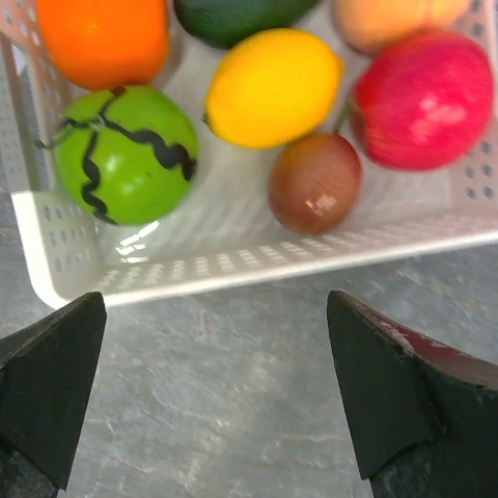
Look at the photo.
Prompt: Relative to the fingertips, is the white lattice basket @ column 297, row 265 or the small brown fruit nearer?
A: the small brown fruit B: the white lattice basket
Response: B: the white lattice basket

